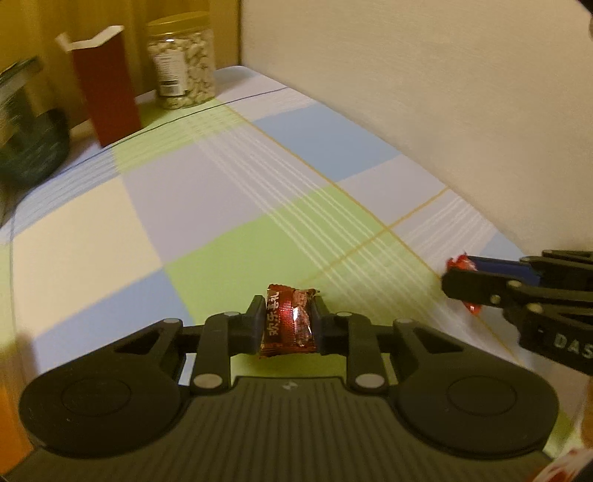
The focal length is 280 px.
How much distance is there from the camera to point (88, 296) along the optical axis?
6.90 inches

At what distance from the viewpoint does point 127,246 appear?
0.207m

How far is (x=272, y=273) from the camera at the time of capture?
0.661 ft

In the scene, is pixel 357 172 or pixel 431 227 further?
pixel 357 172

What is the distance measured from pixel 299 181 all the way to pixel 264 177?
0.115 ft

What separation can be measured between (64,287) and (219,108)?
30.3 cm

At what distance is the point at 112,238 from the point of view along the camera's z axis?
0.211 m

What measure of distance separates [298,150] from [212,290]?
18.3 cm

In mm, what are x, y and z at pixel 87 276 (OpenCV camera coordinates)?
(-170, 35, 186)

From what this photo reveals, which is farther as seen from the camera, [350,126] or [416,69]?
[350,126]

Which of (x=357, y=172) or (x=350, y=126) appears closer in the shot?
(x=357, y=172)

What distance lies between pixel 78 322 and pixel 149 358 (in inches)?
6.33

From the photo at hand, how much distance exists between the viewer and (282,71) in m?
0.410

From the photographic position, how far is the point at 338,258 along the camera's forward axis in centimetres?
21.3

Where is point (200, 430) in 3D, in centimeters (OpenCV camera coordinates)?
(-1.8, 3.9, 4.3)

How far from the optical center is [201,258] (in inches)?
8.12

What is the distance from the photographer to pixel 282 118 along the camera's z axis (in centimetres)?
34.0
